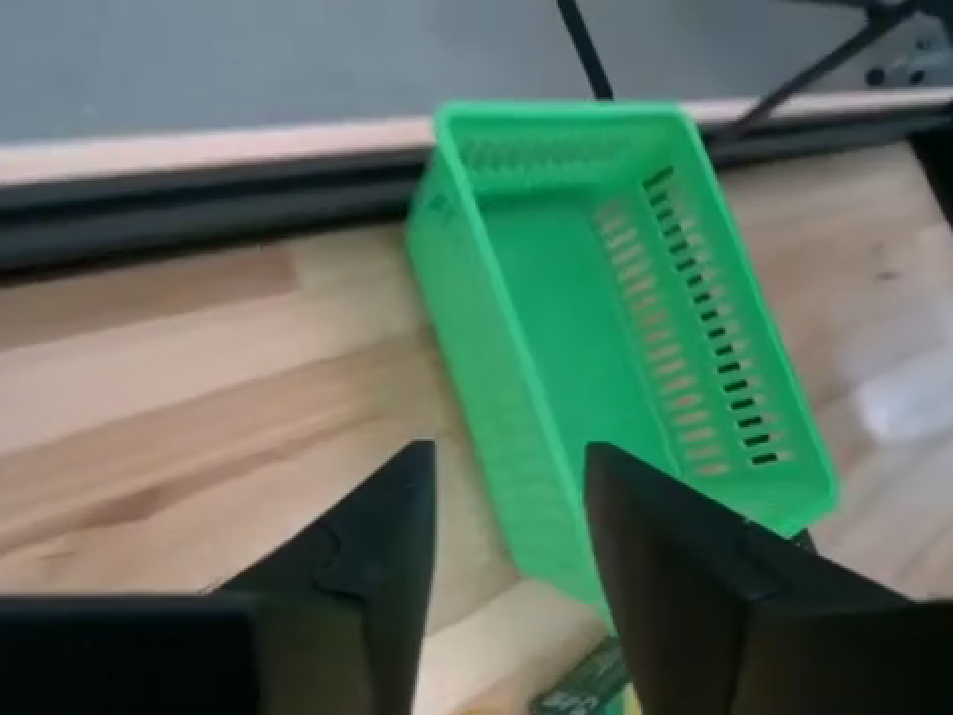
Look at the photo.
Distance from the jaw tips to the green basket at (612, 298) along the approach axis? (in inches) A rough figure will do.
6
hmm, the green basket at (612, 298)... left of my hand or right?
right
